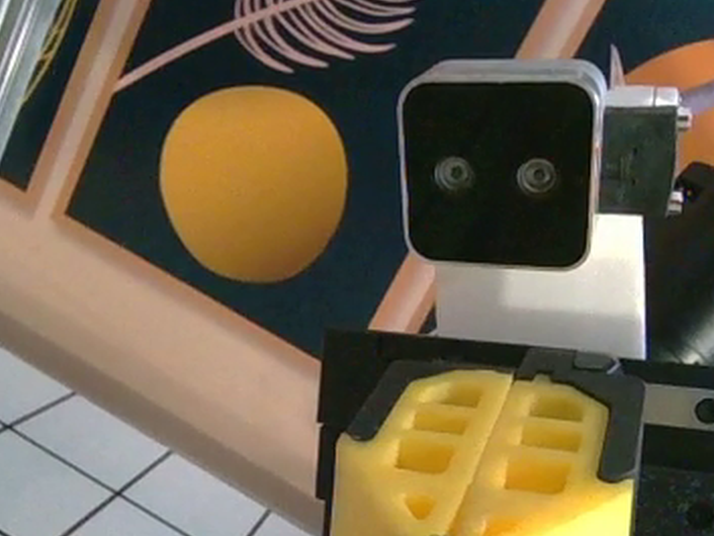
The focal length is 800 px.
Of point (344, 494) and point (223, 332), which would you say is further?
point (223, 332)

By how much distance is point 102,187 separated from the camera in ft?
2.548

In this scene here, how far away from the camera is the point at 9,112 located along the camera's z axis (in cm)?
77.8

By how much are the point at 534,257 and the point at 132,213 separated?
64.9 centimetres

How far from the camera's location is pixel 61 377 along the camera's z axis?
0.809 metres

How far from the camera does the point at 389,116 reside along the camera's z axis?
71.0 cm

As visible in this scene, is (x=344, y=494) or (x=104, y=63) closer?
(x=344, y=494)

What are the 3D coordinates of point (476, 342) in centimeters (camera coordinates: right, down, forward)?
(2.7, 1.7, 18.2)

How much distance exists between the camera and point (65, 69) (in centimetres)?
76.7

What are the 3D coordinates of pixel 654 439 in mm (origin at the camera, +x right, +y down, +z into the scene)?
(68, 39, 177)

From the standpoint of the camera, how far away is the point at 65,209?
0.787m

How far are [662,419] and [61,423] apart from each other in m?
0.583

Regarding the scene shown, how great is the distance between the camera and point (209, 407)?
30.70 inches

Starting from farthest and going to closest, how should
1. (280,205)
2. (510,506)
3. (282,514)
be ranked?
1. (280,205)
2. (282,514)
3. (510,506)

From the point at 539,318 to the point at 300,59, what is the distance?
1.882 feet

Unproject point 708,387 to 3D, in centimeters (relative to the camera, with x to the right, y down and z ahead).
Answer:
(8.0, 2.7, 17.5)

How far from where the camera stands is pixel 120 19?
29.50 inches

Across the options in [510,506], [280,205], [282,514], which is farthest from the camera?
[280,205]

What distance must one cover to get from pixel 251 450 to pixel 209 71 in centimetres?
35.4

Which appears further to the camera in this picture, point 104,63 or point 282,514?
point 104,63

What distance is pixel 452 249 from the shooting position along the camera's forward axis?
0.180m

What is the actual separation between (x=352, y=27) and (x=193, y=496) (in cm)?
41.8

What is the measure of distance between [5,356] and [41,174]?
183mm
